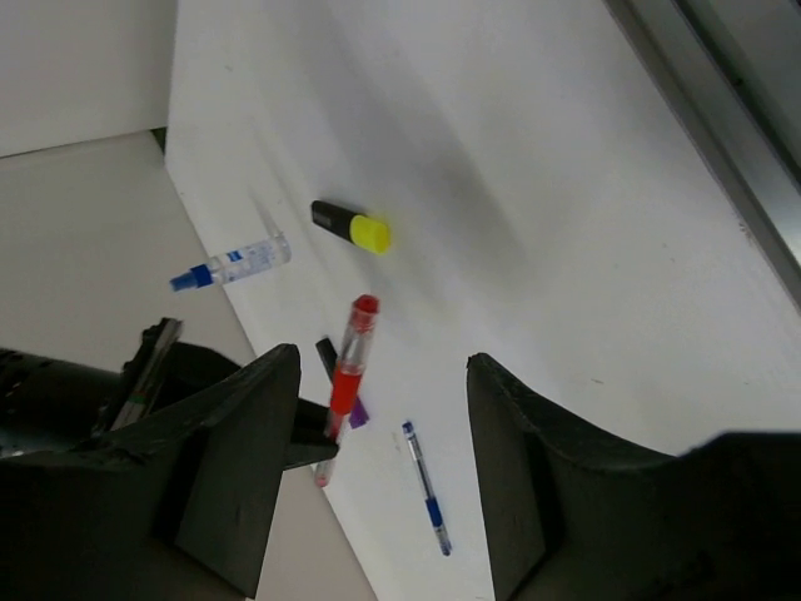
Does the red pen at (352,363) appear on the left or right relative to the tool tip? Left.
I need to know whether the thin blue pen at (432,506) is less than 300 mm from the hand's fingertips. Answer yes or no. No.
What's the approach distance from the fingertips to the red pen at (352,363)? 0.014 m.
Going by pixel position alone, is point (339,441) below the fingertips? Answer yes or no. Yes.
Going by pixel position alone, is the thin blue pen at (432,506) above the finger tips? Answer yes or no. No.
